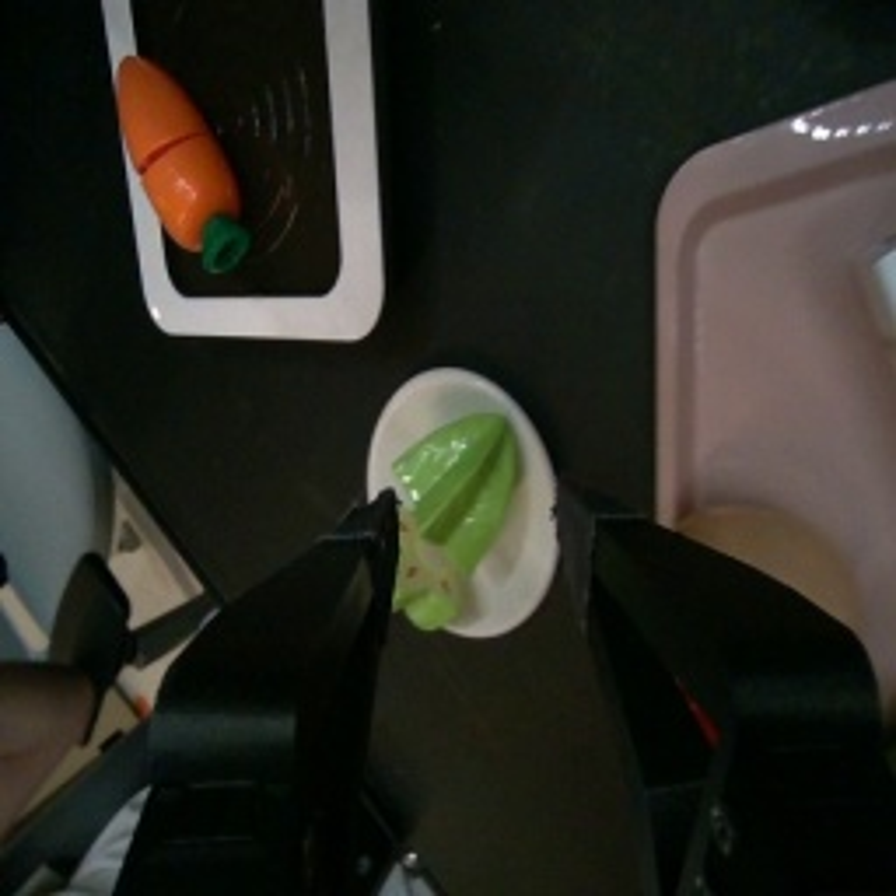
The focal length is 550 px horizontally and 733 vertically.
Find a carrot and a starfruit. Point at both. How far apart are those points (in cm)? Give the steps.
Carrot: at (169, 138), depth ≈ 22.1 cm
Starfruit: at (449, 502), depth ≈ 22.0 cm
Gap in the image plane ≈ 15.8 cm
Depth gap = 22.1 − 22.0 = 0.1 cm
Distance = √(gap in the image plane² + depth gap²) = √(15.8² + 0.1²) = 15.8 cm
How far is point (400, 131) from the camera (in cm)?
23.6
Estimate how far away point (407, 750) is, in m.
0.309
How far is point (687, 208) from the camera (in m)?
0.186
